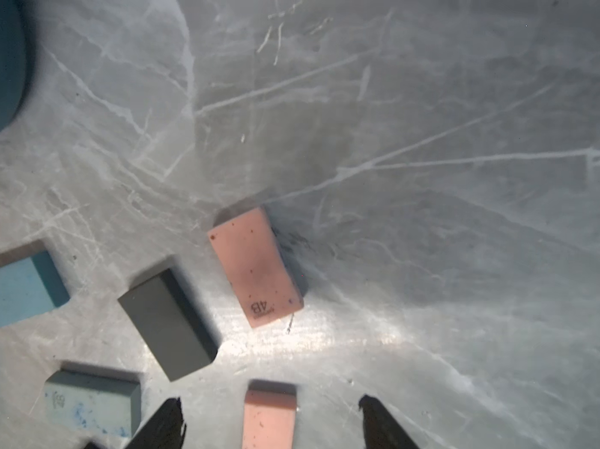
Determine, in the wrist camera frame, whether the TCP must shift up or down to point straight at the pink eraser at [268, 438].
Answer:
Down, as the camera sees it.
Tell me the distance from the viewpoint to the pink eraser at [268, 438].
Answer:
Maybe 13.9 cm.
